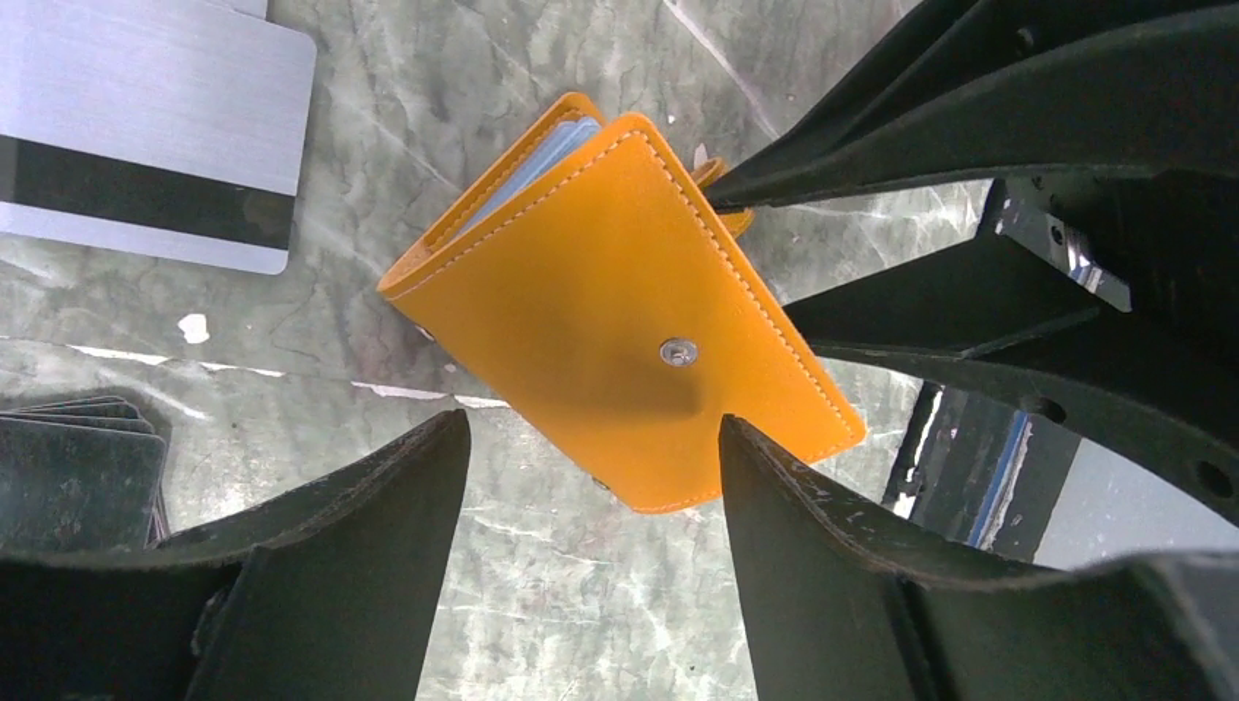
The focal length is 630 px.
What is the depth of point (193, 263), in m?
0.143
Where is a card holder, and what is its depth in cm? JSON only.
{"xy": [579, 281], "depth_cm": 14.0}
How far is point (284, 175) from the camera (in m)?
0.142
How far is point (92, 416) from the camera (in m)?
0.139
